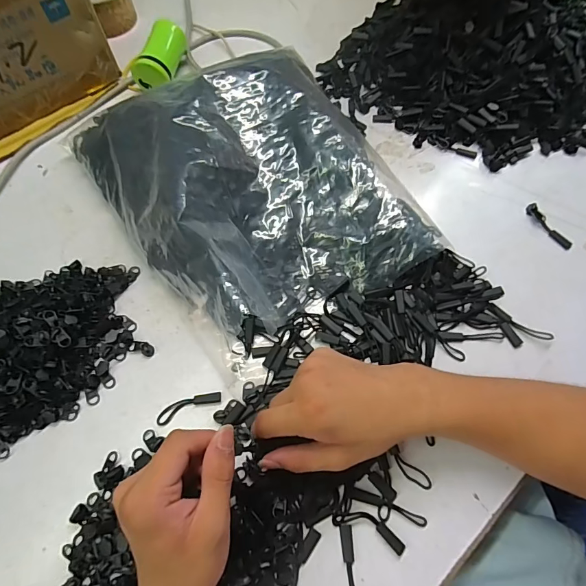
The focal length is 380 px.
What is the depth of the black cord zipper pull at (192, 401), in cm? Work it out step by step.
Edges: (156, 420), (221, 393)
Actual size ≈ 6.2 cm
Apparent size = √((221 − 156)² + (420 − 393)²) = 70 px
Distance from the camera = focal length × actual size ÷ apparent size = 380 × 6.2 ÷ 70 = 33.7 cm
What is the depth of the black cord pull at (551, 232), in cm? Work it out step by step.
Edges: (527, 205), (570, 248)
Actual size ≈ 6.5 cm
Apparent size = √((570 − 527)² + (248 − 205)²) = 61 px
Distance from the camera = focal length × actual size ÷ apparent size = 380 × 6.5 ÷ 61 = 40.5 cm
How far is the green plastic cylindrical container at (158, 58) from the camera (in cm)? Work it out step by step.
Edges: (178, 25), (142, 88)
Actual size ≈ 9.6 cm
Apparent size = √((178 − 142)² + (88 − 25)²) = 73 px
Distance from the camera = focal length × actual size ÷ apparent size = 380 × 9.6 ÷ 73 = 50.0 cm
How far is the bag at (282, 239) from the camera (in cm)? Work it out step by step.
Edges: (76, 132), (256, 383)
Actual size ≈ 31.6 cm
Apparent size = √((256 − 76)² + (383 − 132)²) = 309 px
Distance from the camera = focal length × actual size ÷ apparent size = 380 × 31.6 ÷ 309 = 38.9 cm
